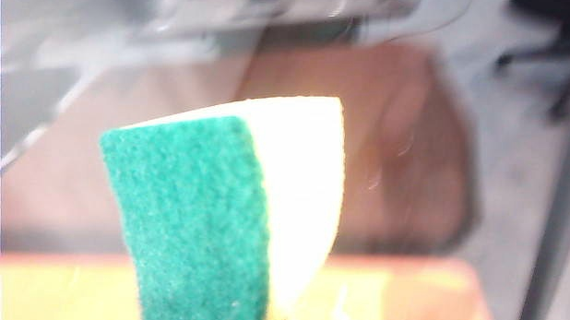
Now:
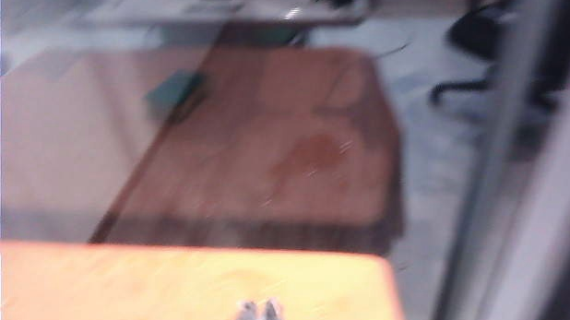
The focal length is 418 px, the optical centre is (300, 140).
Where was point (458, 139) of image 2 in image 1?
[528, 114]
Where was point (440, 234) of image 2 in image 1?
[513, 219]
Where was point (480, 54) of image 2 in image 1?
[547, 18]
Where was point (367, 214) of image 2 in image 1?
[441, 229]
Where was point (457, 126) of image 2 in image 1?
[525, 99]
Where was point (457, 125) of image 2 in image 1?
[526, 98]
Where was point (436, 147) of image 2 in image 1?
[503, 123]
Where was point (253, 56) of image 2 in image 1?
[305, 58]
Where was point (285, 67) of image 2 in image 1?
[339, 67]
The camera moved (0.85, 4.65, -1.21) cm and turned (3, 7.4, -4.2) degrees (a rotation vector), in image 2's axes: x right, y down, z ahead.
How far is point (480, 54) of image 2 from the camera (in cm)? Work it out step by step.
Match in image 1: (547, 18)
Lens distortion: small
With the camera's turn undone = (547, 18) rotated by (-3, -7.4, 4.2) degrees = (483, 63)
Parallax in y = 63 - 54 = 9 px, too small to triangulate
Depth ≈ 154.0 cm
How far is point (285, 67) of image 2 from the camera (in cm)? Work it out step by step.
Match in image 1: (339, 67)
Lens distortion: small
With the camera's turn undone = (339, 67) rotated by (-3, -7.4, 4.2) degrees = (289, 91)
Parallax in y = 91 - 67 = 24 px
Pixels from centre = 91 - 140 = -49 px
Depth = (focal length × move down - pixels from centre × move ahead) / parallax = (418 × 4.65 - (-49) × (-1.21)) / 24 = (1943.7 - 59.29) / 24 = 1884.41 / 24 = 78.5 cm
